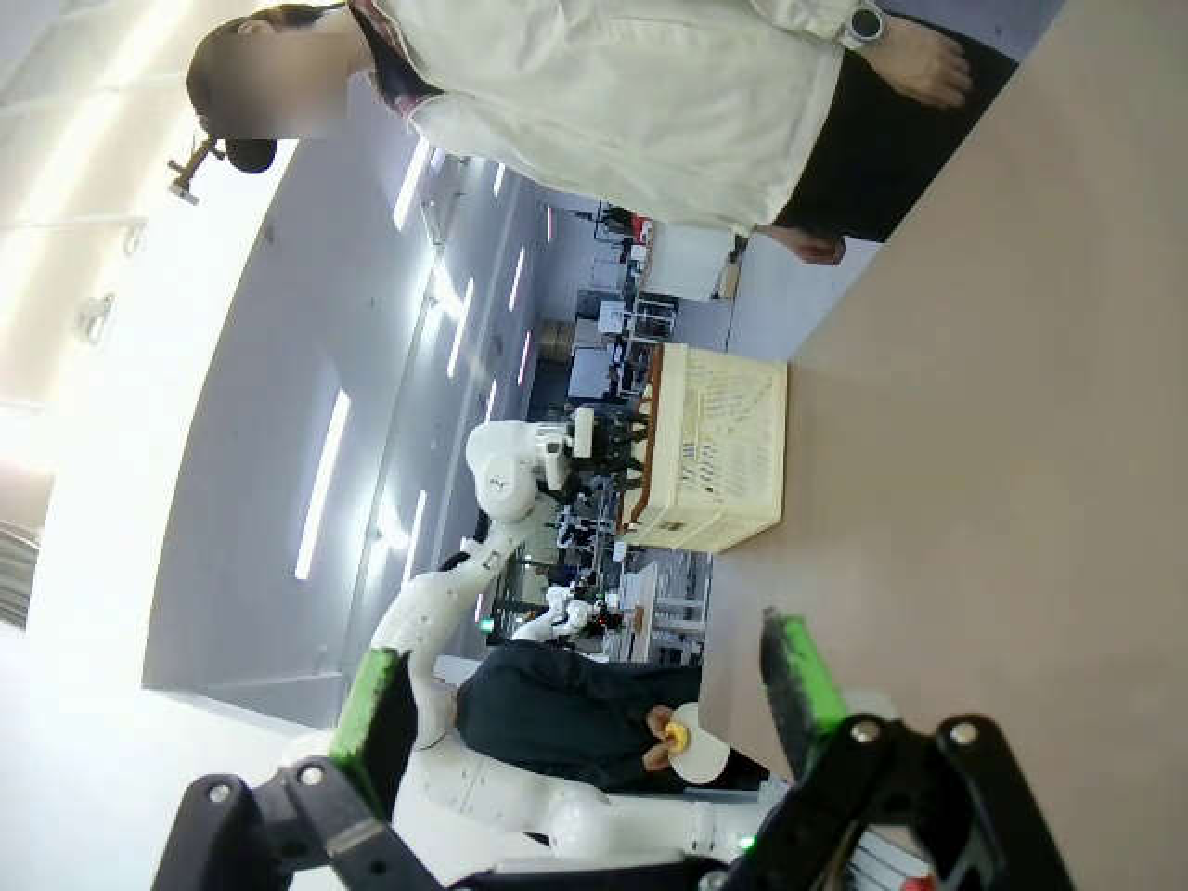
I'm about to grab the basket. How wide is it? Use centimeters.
19.5
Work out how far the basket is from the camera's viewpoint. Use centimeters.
92.1
